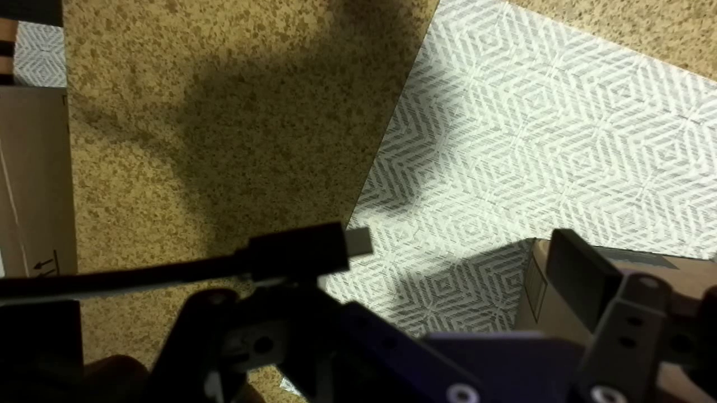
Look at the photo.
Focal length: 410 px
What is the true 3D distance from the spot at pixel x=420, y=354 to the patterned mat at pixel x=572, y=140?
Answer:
14.2 in
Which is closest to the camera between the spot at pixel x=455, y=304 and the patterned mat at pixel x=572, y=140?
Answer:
The patterned mat at pixel x=572, y=140
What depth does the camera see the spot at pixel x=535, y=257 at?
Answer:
14.8 in
